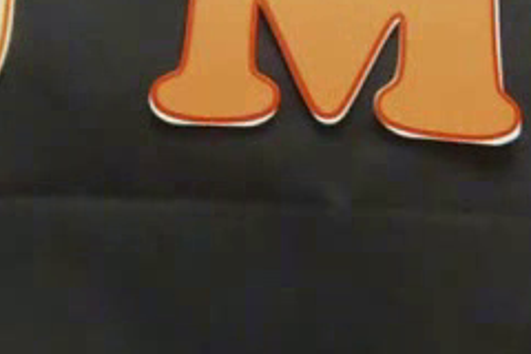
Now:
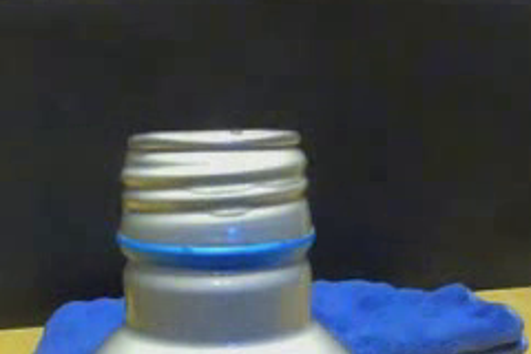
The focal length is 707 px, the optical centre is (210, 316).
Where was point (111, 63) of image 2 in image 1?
[125, 262]
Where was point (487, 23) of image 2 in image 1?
[450, 236]
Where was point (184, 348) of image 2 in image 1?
out of view
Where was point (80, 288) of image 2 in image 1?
out of view
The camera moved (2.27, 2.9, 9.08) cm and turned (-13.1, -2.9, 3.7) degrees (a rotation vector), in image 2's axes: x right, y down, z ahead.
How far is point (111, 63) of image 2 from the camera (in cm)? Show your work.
Same point in image 1: (125, 262)
Lens distortion: too large to triangulate
Depth ~ 49.7 cm
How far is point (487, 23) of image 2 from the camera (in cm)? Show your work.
Same point in image 1: (450, 236)
Lens distortion: too large to triangulate
Depth ~ 50.3 cm
